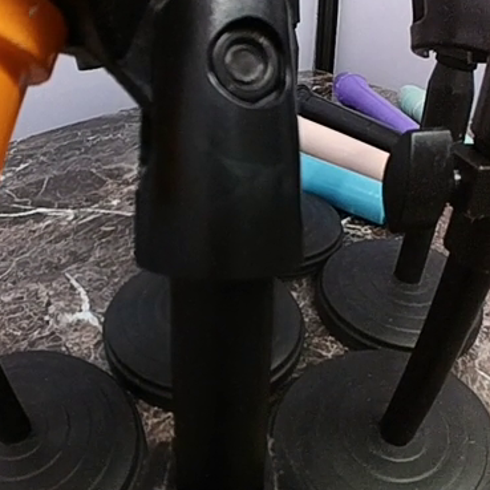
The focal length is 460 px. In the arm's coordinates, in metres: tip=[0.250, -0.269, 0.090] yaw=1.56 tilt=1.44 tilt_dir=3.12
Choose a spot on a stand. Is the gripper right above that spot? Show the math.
Stand: pixel (29, 444)
Spot straight below the gripper: (220, 458)
Error right in the image: about -0.079 m
Error up in the image: about 0.042 m
Image right, in the arm's axes = (cos(yaw), sin(yaw)) = (cos(1.56), sin(1.56)) = (0.011, 1.000)
Image up, in the arm's axes = (-sin(yaw), cos(yaw)) = (-1.000, 0.011)
Move = error right * image right + error up * image up = -0.079 * (0.011, 1.000) + 0.042 * (-1.000, 0.011) = (-0.043, -0.079) m
Goal = tip + move = (0.250, -0.269) + (-0.043, -0.079) = (0.207, -0.348) m
Length of the move = sqrt((-0.043)^2 + (-0.079)^2) = 0.090 m
Lined up (within 0.02 m)? 0.090 >= 0.02, so no
